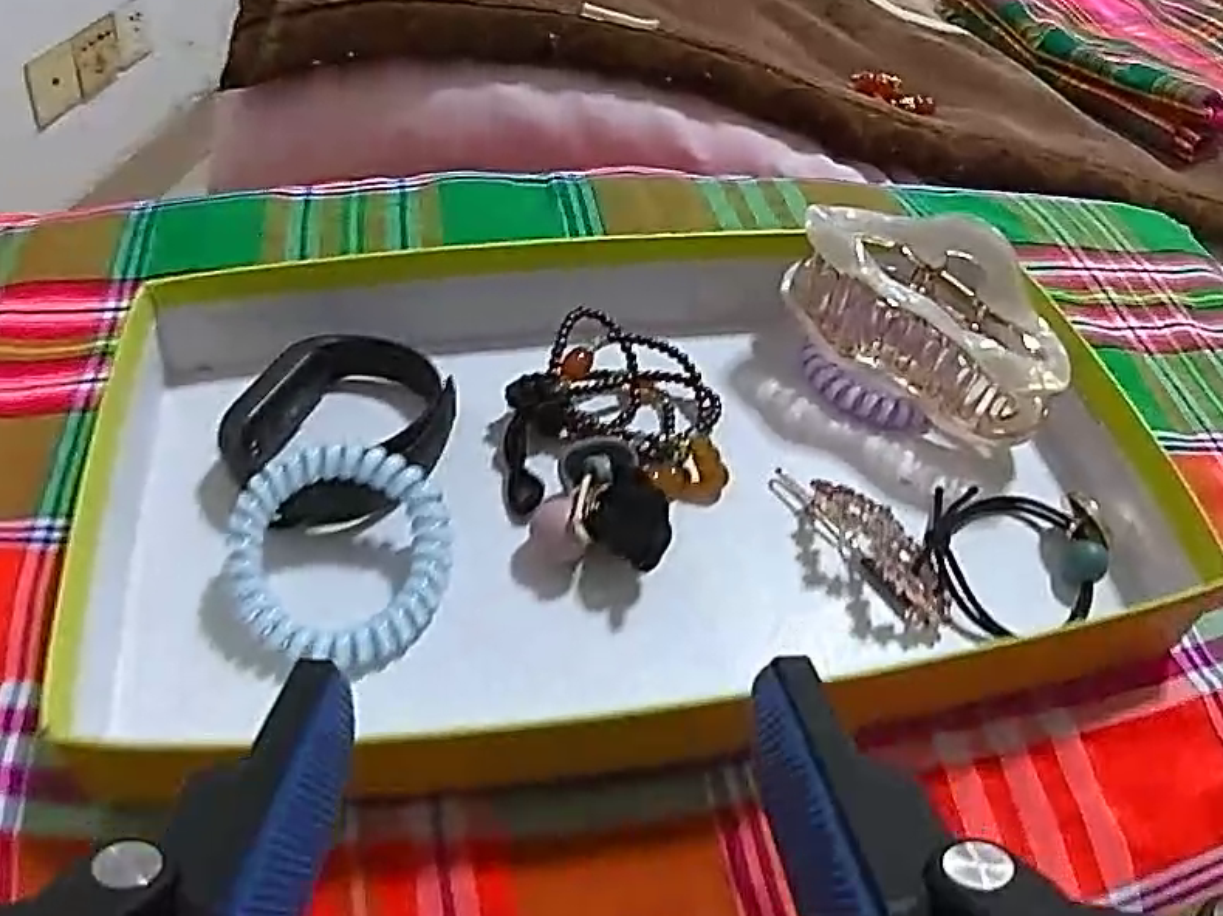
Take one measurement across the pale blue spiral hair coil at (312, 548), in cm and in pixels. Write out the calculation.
True size ≈ 5.3 cm
Edge pixels: (226, 529), (448, 580)
Apparent size = √((448 − 226)² + (580 − 529)²) = 228 px
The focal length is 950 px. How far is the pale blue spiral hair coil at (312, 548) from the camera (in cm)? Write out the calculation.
Depth = focal length × true size / apparent size = 950 × 5.3 / 228 = 22.1 cm
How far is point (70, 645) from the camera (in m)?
0.18
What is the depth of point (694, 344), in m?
0.29
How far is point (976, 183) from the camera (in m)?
0.46
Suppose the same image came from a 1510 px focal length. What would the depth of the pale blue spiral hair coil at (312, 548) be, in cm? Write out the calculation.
Depth = focal length × true size / apparent size = 1510 × 5.3 / 228 = 35.1 cm
